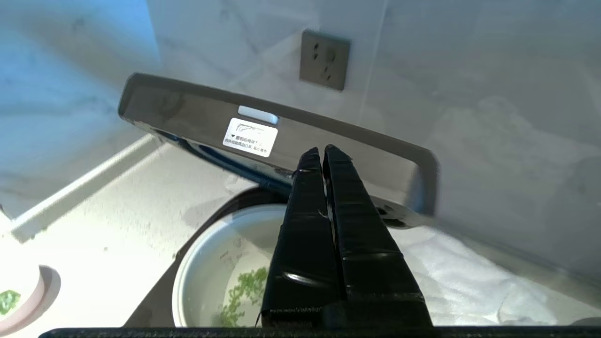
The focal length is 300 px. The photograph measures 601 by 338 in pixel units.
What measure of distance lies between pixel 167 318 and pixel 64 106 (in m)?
0.47

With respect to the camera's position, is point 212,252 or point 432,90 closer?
point 212,252

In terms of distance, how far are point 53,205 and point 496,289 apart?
0.86 m

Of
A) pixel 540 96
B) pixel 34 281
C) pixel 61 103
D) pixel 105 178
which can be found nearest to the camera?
pixel 540 96

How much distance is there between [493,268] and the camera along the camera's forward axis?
55.4 centimetres

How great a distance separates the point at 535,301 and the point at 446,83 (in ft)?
1.33

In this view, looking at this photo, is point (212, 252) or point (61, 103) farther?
point (61, 103)

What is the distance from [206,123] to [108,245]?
19.75 inches

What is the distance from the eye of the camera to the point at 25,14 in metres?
0.47

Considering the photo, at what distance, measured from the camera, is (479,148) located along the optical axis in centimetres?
49.8

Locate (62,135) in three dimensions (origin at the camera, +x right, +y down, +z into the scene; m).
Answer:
(-0.466, -0.068, 0.581)

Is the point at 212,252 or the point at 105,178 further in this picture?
the point at 105,178

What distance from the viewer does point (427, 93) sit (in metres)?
0.49

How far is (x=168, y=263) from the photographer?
55.8cm

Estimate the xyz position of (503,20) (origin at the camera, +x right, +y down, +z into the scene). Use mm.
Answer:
(263, -196, 388)

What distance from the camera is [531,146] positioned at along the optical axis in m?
0.46

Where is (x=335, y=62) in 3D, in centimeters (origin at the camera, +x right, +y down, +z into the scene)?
(6.0, -19.0, 52.9)

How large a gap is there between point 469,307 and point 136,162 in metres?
0.78

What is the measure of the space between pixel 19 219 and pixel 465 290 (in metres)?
0.82

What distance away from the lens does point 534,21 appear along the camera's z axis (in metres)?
0.38

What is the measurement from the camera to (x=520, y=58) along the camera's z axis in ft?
1.32

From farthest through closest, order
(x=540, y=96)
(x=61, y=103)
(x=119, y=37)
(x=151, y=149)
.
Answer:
(x=151, y=149) → (x=119, y=37) → (x=61, y=103) → (x=540, y=96)

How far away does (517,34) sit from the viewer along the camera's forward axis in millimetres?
390
